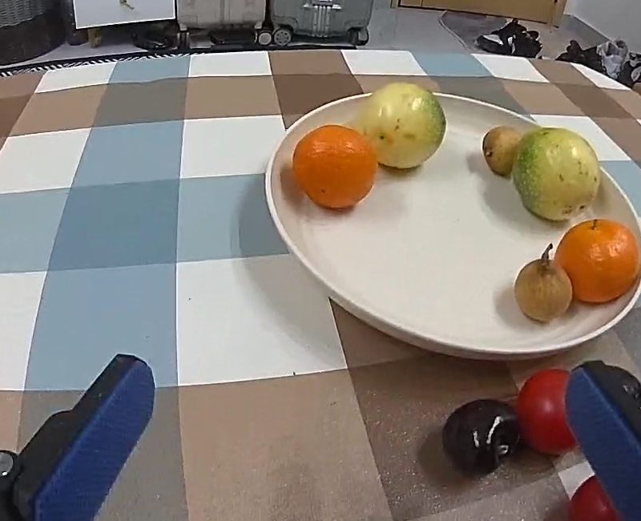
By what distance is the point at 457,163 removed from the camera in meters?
0.286

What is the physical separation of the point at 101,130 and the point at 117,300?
14.7 cm

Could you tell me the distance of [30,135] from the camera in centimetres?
28.6

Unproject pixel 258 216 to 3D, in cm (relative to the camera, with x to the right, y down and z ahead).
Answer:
(-3.1, -2.2, 24.7)

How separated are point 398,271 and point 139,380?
0.143 m

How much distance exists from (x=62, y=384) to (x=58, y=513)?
0.119 metres

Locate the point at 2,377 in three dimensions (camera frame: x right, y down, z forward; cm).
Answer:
(-13.0, 5.0, 16.7)

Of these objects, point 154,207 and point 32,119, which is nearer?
point 154,207

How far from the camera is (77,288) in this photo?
20.4cm

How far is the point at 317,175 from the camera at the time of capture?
22.5 cm

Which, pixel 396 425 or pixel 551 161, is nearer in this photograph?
pixel 396 425

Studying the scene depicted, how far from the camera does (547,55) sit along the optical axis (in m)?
1.638

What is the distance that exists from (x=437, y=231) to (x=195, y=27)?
1450 millimetres

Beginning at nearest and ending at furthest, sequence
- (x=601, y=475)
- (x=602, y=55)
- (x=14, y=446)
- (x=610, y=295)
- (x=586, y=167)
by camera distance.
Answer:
(x=601, y=475), (x=14, y=446), (x=610, y=295), (x=586, y=167), (x=602, y=55)

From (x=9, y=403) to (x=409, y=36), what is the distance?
1.790m

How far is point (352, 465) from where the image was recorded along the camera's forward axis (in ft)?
0.527

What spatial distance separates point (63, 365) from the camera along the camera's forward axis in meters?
0.176

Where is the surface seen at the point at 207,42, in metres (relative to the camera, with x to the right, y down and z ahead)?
(-0.373, -0.687, 1.436)

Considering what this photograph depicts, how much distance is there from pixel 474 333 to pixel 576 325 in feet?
0.159

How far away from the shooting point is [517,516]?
146mm

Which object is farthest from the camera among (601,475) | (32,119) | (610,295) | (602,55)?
(602,55)

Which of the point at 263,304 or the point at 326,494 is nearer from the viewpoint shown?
the point at 326,494

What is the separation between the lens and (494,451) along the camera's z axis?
0.474ft
